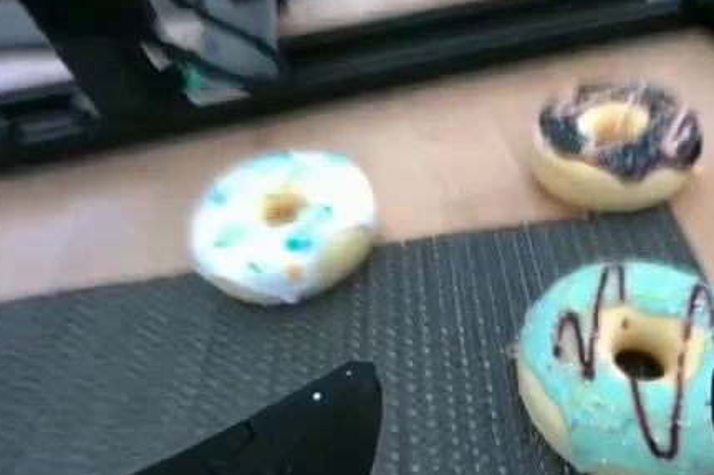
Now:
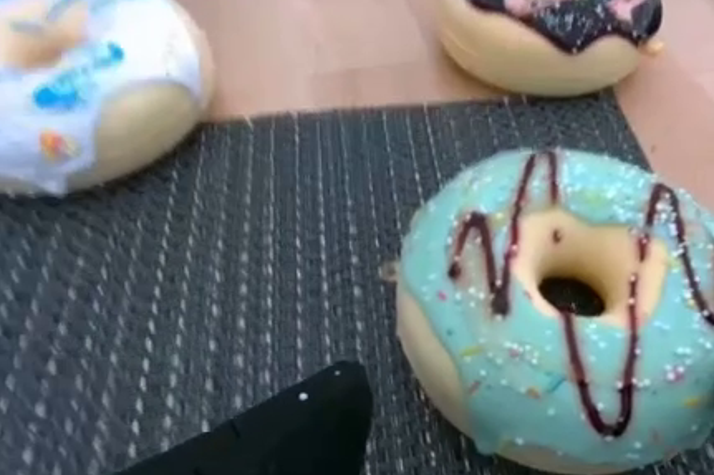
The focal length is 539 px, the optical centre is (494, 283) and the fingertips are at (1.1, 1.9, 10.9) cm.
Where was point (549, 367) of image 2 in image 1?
[622, 413]
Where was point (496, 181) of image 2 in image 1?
[581, 288]
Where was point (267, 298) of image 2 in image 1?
[426, 370]
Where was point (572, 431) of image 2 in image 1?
[638, 456]
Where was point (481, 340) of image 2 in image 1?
[576, 396]
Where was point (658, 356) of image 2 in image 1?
[696, 406]
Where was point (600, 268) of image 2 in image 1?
[657, 346]
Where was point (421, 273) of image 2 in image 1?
[535, 353]
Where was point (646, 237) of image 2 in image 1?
[690, 323]
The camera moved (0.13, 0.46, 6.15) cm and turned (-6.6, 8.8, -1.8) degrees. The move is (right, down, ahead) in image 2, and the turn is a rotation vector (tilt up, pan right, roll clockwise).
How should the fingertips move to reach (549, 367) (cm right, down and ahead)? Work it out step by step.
Same point in image 1: (622, 413)
Lens distortion: small, but the point shifts too little to triangulate reliably
Depth ≈ 10.0 cm
Right of the camera = (x - centre x) * depth / focal length = (549 - 494) * 10.0 / 539 = 1.0 cm
Down from the camera = (y - centre y) * depth / focal length = (367 - 283) * 10.0 / 539 = 1.6 cm
From the fingertips = (right, down, depth) - fingertips = (1.0, 1.6, 10.0) - (1.1, 1.9, 10.9) = (-0.1, -0.3, -0.9) cm
Between the fingers? yes
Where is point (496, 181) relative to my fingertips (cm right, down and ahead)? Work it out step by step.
Same point in image 1: (581, 288)
Lens distortion: small
Without the rotation = (581, 288) rotated by (6.6, -8.8, 1.8) degrees = (498, 227)
Disparity in y = 227 - 181 = 46 px
Pixels from centre = 227 - 283 = -56 px
Depth = (focal length * move down - pixels from centre * move ahead) / disparity = (539 * 0.46 - (-56) * 6.15) / 46 = (247.94 - (-344.4)) / 46 = 592.34 / 46 = 12.9 cm
Right of the camera = (x - centre x) * depth / focal length = (496 - 494) * 12.9 / 539 = 0.0 cm
Down from the camera = (y - centre y) * depth / focal length = (181 - 283) * 12.9 / 539 = -2.4 cm
From the fingertips = (right, down, depth) - fingertips = (0.0, -2.4, 12.9) - (1.1, 1.9, 10.9) = (-1.1, -4.3, 2.0) cm
Between the fingers? no
